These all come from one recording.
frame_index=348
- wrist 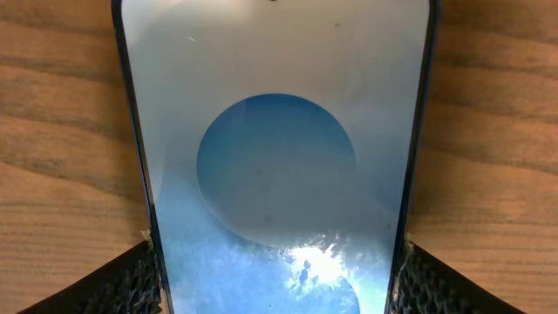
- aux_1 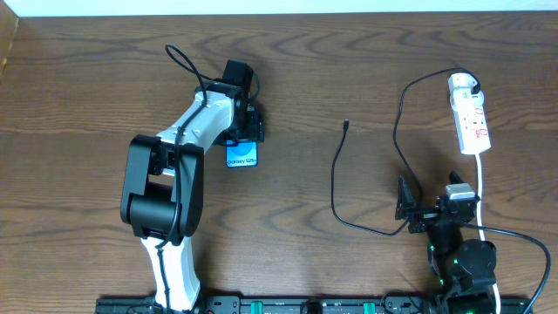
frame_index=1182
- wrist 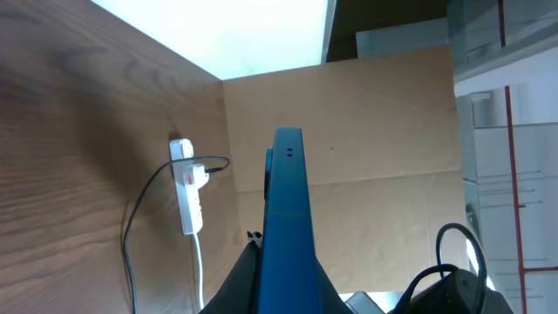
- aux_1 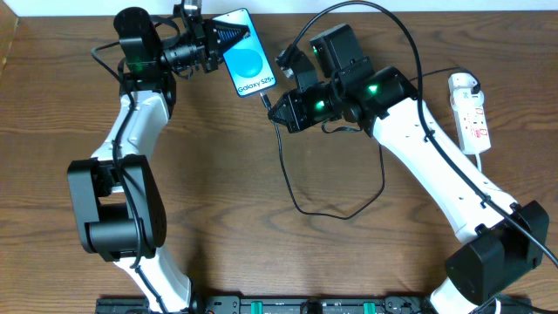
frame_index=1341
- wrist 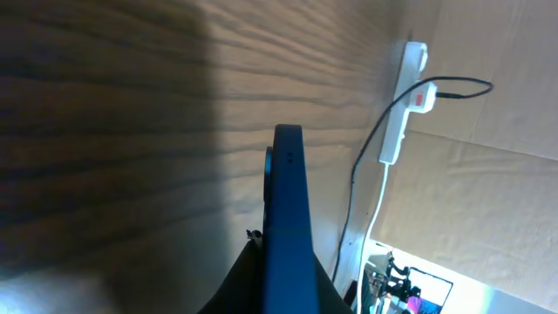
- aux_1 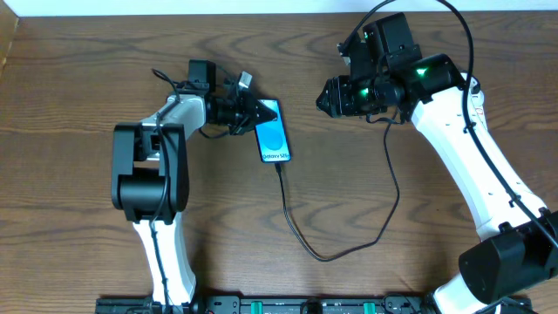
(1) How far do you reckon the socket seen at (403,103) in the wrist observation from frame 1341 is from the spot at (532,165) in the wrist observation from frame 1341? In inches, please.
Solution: about 21.1 inches
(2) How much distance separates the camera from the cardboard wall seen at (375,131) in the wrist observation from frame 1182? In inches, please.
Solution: about 36.9 inches
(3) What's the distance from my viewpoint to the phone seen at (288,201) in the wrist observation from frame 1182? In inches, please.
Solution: about 3.5 inches
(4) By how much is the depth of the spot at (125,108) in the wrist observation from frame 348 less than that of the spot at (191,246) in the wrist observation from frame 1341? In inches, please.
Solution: 1.6 inches
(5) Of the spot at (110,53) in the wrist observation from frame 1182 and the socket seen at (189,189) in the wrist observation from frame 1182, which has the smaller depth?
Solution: the spot at (110,53) in the wrist observation from frame 1182
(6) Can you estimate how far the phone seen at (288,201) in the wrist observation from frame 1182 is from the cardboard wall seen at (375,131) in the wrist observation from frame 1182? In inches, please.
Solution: about 35.7 inches
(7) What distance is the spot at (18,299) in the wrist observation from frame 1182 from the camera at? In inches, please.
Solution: about 10.6 inches
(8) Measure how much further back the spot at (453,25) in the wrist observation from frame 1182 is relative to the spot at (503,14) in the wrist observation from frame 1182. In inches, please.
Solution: about 28.5 inches
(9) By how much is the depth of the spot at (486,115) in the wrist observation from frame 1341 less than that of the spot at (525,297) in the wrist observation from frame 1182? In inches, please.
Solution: 87.2 inches
